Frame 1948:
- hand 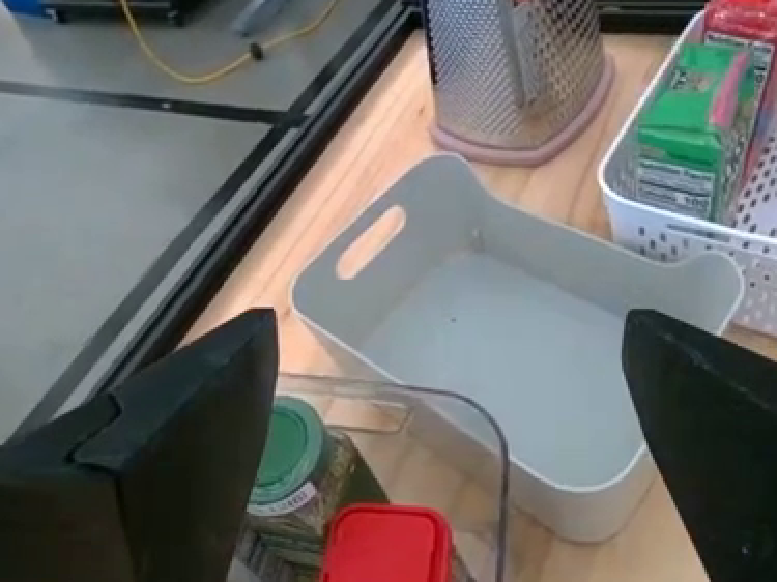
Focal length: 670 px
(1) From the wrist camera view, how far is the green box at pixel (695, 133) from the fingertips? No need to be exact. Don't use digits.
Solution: Ten inches.
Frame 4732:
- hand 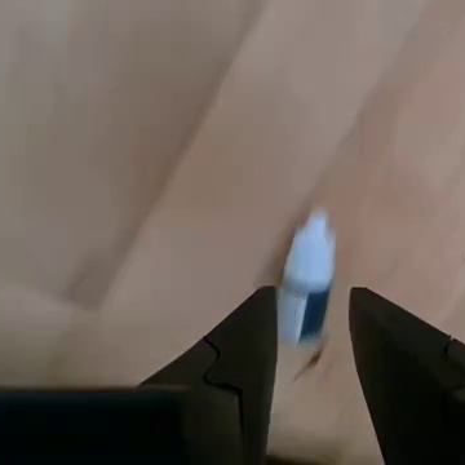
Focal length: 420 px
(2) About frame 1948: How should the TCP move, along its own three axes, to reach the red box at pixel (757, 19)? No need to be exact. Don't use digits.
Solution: Right: seven inches, then up: two inches, then forward: ten inches.
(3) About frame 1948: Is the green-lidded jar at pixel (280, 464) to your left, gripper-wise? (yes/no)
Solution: Yes.
